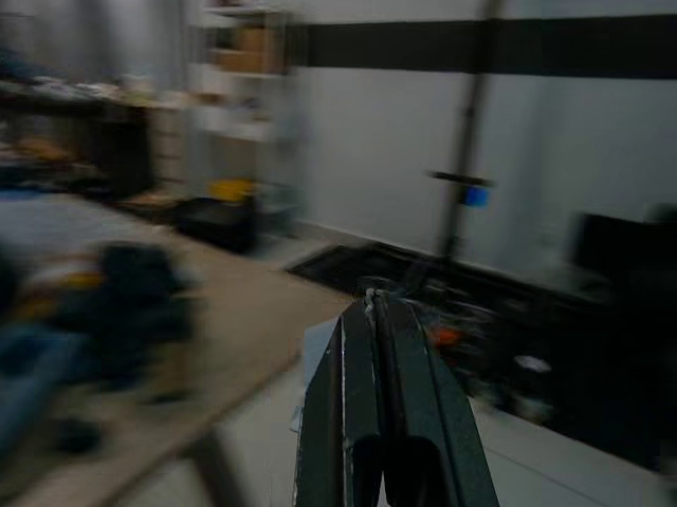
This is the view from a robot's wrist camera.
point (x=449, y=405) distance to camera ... 73 mm
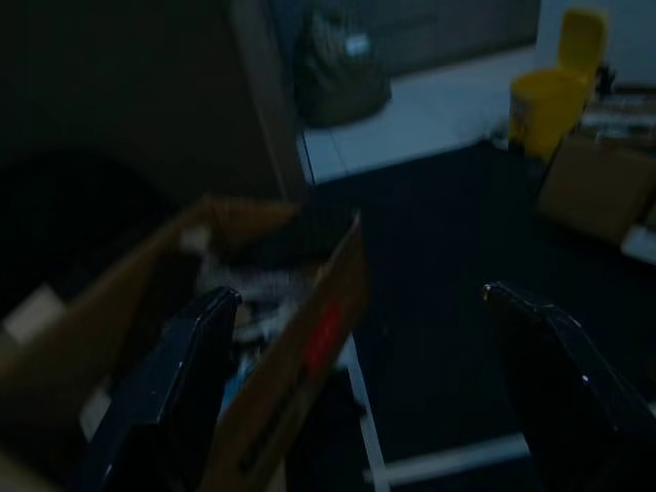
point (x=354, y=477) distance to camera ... 852 mm
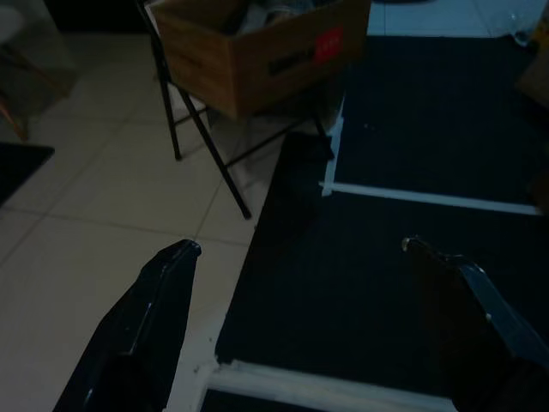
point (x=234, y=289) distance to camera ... 913 mm
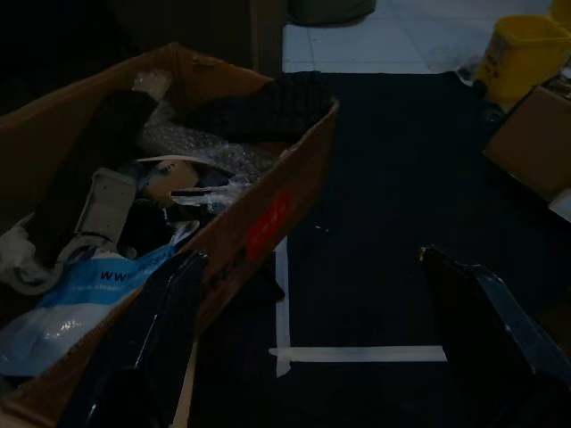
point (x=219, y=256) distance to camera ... 383 mm
